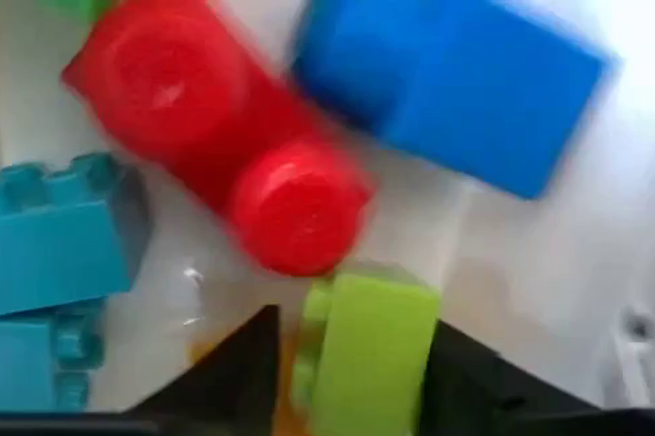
Moving the light green block at (365, 355) horizontally to reach the red block at (224, 134): right or left?
(A) right
(B) left
B
On the screen, to get to the red block at (224, 134), which vertical direction does the light green block at (365, 355) need to take?
(A) up
(B) down
A
